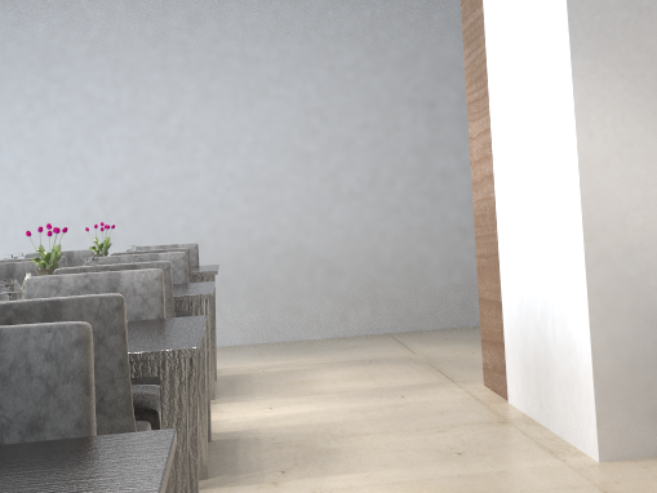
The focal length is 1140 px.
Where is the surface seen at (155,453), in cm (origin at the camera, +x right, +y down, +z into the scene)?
(-19, 22, 134)

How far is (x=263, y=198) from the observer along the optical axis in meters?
8.32

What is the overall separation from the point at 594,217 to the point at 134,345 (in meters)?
1.92

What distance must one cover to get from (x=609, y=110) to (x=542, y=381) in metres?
1.21

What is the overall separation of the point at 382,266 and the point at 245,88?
163cm

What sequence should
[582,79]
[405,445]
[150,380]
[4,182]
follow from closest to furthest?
1. [150,380]
2. [582,79]
3. [405,445]
4. [4,182]

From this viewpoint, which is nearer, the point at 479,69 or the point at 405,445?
the point at 405,445

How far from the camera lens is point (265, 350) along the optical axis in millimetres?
7898

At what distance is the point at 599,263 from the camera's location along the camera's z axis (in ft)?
12.8

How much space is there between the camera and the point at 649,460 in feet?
12.7

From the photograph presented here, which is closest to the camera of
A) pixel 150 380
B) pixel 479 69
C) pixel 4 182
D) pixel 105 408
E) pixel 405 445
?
pixel 105 408

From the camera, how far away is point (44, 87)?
26.8ft

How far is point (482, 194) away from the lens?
17.9ft

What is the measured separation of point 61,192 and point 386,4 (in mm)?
2670

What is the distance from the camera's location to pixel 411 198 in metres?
8.41

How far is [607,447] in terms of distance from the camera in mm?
3906

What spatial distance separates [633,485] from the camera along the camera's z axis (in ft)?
11.7

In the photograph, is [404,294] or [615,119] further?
[404,294]

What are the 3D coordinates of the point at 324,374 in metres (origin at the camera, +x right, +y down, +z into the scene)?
(-0.01, 0.70, 6.51)

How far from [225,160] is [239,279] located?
2.78 feet

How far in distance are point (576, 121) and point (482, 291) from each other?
6.10 ft

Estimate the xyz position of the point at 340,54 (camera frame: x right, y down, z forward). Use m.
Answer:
(0.08, -1.40, 8.34)

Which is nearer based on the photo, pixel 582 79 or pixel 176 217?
pixel 582 79
